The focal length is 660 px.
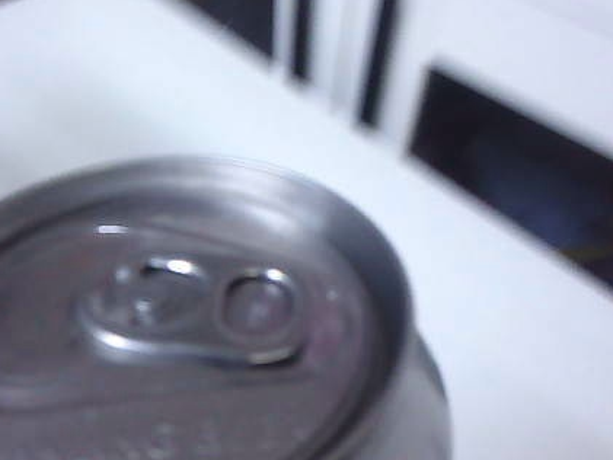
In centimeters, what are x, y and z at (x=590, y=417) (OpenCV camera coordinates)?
(14.3, 9.4, 35.0)

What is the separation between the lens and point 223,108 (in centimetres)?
49.0

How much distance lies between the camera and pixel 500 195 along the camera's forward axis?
48.7 cm

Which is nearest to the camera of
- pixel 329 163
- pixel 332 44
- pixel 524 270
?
pixel 524 270

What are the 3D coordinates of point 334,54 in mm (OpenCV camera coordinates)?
(21, -137, 521)

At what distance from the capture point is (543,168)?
0.449m

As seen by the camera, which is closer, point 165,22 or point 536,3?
point 536,3

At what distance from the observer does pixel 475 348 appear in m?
0.371

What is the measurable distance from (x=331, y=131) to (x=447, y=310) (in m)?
0.162

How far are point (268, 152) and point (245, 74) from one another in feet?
0.294

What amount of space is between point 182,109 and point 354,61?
0.137 m

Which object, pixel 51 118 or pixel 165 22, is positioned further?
pixel 165 22

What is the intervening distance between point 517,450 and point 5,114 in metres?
0.402

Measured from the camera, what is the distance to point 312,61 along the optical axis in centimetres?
54.1

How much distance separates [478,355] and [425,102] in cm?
19.8

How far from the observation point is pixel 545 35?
1.292ft

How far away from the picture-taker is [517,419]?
1.134ft

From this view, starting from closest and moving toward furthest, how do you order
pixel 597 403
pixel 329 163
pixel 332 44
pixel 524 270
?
pixel 597 403, pixel 524 270, pixel 329 163, pixel 332 44

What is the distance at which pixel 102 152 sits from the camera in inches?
17.83

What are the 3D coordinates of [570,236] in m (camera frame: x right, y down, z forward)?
(0.177, 0.004, 0.465)

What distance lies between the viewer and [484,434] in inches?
13.36

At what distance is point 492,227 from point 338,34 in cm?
19.0

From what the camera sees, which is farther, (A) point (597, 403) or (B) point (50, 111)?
(B) point (50, 111)
